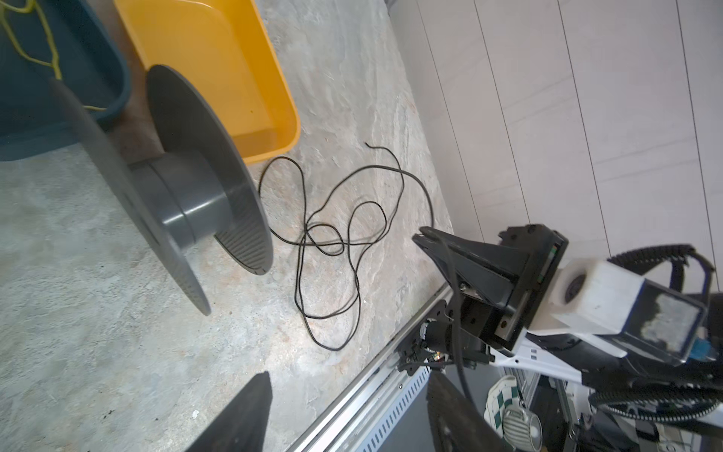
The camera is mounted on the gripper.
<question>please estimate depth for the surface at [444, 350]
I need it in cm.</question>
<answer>Looks like 54.3 centimeters.</answer>
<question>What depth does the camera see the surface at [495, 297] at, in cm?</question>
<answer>Roughly 19.5 centimeters from the viewpoint.</answer>
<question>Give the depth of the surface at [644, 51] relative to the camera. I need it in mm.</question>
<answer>The surface at [644, 51] sits about 446 millimeters away.</answer>
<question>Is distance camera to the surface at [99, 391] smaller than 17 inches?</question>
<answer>Yes.</answer>
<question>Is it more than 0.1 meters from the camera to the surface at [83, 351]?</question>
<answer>Yes.</answer>
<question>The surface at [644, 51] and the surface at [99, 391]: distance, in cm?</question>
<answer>About 92.7 centimeters, straight-line.</answer>
